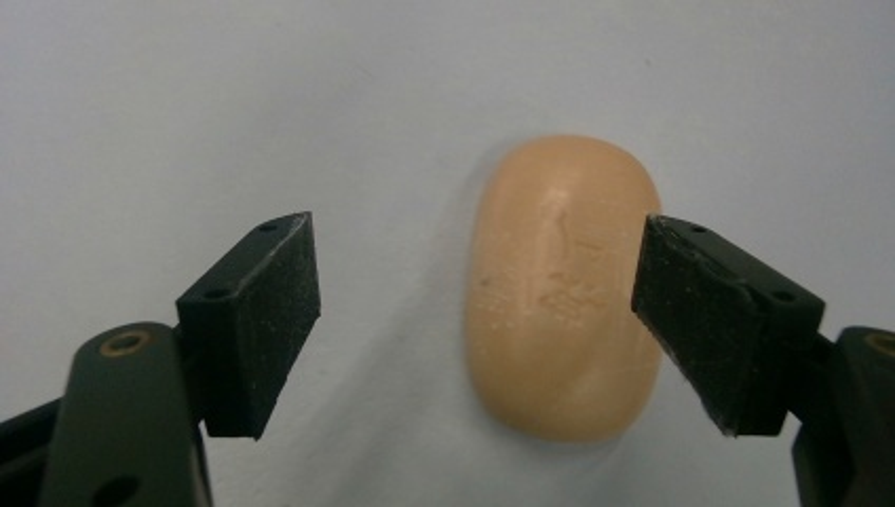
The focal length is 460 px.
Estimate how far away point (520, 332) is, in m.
0.128
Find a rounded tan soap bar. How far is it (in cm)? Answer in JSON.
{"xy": [560, 343], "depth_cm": 12.6}
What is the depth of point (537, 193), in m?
0.142
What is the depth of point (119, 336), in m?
0.072
